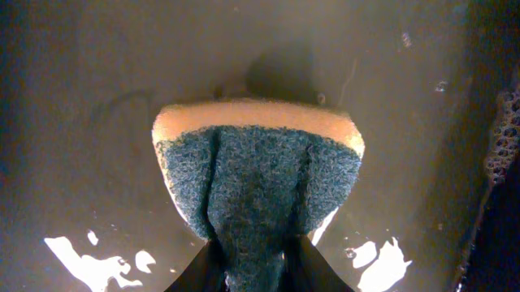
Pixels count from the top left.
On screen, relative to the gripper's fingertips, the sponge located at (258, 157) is higher.
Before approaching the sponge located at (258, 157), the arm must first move 0.1 centimetres to the right and 3.6 centimetres up.
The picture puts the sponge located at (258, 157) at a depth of 7.5 centimetres.
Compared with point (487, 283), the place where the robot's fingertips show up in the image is higher.
